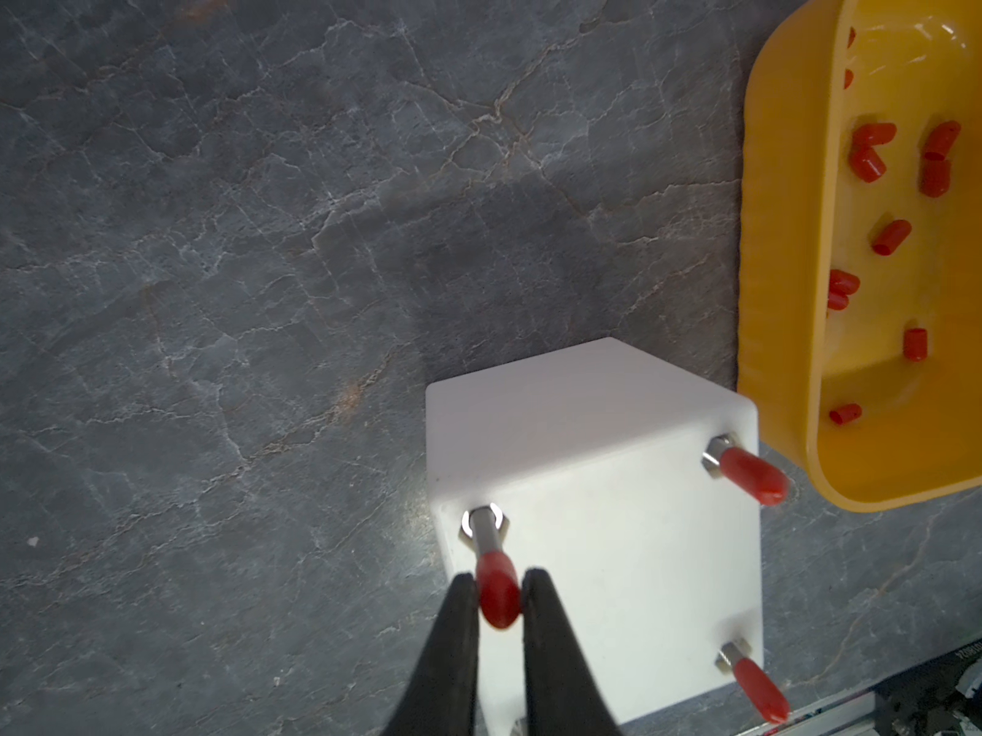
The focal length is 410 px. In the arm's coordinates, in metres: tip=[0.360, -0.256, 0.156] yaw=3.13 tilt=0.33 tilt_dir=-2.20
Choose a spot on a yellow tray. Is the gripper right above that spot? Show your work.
Yellow tray: pixel (976, 62)
Going straight down, the gripper lands at: (493, 597)
Gap right in the image ≈ 0.289 m
Gap up in the image ≈ 0.172 m
Image right, in the arm's axes = (cos(yaw), sin(yaw)) = (cos(3.13), sin(3.13)) = (-1.000, 0.012)
Image up, in the arm's axes = (-sin(yaw), cos(yaw)) = (-0.012, -1.000)
Move = gap right * image right + gap up * image up = 0.289 * (-1.000, 0.012) + 0.172 * (-0.012, -1.000) = (-0.291, -0.169) m
Target = tip + move = (0.360, -0.256) + (-0.291, -0.169) = (0.069, -0.425) m
Length of the move = sqrt((-0.291)^2 + (-0.169)^2) = 0.337 m
Lined up (within 0.02 m)? 0.337 >= 0.02, so no
